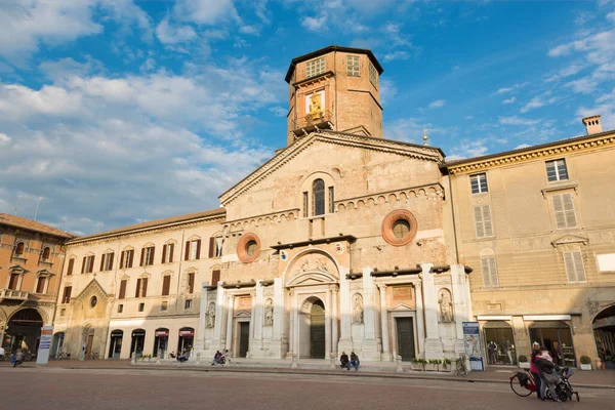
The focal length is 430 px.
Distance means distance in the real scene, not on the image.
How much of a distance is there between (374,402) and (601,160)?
67.1 feet

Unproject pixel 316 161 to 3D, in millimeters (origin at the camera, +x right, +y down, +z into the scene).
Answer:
(630, -3151, 30797)

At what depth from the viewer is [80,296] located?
1663 inches

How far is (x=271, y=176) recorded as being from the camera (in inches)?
1287

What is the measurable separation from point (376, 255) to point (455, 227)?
16.8 feet

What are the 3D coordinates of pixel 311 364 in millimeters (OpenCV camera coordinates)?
(208, 9229, 24656)

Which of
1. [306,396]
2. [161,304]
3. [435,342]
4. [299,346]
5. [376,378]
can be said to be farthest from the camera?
[161,304]

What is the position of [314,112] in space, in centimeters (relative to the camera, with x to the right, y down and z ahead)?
(54, -752, 3450)

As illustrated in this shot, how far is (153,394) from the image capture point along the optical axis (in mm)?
12539

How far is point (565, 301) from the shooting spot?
22500 mm

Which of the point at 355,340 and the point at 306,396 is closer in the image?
the point at 306,396

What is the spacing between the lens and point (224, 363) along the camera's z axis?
27.4 m

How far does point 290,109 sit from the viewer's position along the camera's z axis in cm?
3825

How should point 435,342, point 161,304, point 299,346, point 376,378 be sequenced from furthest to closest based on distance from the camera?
point 161,304, point 299,346, point 435,342, point 376,378

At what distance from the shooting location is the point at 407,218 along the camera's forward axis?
26094mm

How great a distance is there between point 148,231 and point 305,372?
1027 inches

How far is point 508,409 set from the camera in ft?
31.6

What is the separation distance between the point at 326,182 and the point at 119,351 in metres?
26.3

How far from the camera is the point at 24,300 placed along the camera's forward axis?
40.2m

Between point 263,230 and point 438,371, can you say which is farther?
point 263,230

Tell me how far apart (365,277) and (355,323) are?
2805mm

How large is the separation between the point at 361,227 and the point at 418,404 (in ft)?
56.8

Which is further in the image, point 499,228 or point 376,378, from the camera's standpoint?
point 499,228
